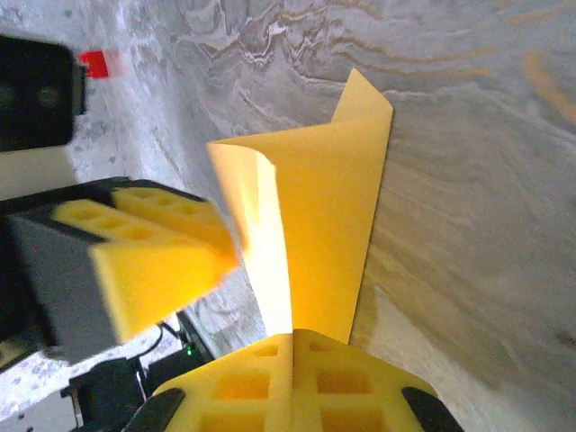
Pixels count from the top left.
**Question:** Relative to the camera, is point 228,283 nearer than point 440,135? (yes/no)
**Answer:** no

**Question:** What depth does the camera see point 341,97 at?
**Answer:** It's roughly 3.7 inches from the lens.

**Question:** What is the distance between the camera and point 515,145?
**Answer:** About 2.4 inches.

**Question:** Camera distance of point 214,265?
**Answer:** About 4.8 inches from the camera.

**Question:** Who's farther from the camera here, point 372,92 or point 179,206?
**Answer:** Point 179,206 is the more distant one.

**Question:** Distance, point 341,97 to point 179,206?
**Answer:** It's about 3.5 inches.

